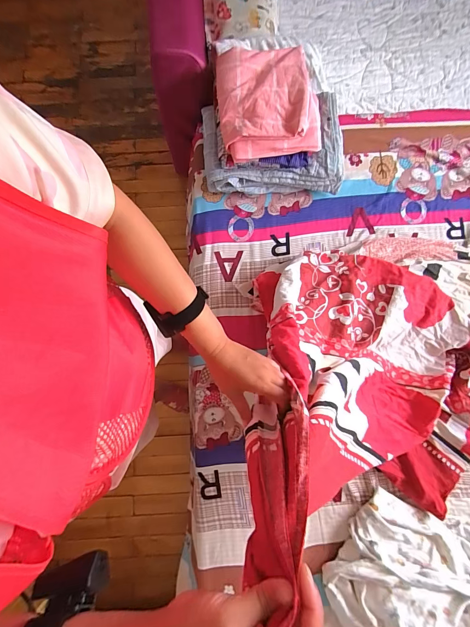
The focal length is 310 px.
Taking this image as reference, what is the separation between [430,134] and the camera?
3.485 ft

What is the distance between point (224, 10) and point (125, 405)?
1.356 m

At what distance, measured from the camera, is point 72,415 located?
0.733 feet

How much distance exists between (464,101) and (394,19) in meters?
0.424

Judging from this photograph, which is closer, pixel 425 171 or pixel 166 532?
pixel 425 171

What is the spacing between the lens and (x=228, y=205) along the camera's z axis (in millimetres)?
1032

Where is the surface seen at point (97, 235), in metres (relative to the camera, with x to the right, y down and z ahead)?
(-0.098, -0.057, 0.214)

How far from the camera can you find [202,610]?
0.253 meters

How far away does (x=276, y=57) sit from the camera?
0.887 m

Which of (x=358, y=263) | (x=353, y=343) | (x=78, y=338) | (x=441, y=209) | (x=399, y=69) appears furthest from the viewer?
(x=399, y=69)

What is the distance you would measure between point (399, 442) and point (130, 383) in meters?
0.753

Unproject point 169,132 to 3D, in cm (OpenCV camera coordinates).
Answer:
(-26.6, -72.9, 119.7)

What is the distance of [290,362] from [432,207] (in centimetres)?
85.2

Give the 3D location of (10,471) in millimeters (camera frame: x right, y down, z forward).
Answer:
(-133, 92, 186)

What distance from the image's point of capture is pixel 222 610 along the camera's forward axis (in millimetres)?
250

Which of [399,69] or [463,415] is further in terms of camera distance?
[399,69]

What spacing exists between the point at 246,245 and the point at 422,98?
918 millimetres

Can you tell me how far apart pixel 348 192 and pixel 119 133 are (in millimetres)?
1168

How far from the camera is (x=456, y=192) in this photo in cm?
104.1

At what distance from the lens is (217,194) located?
1.031 meters

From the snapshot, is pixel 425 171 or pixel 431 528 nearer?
pixel 431 528

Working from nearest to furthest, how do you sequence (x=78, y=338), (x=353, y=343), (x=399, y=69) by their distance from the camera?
(x=78, y=338) → (x=353, y=343) → (x=399, y=69)

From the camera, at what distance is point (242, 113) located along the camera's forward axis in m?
0.843
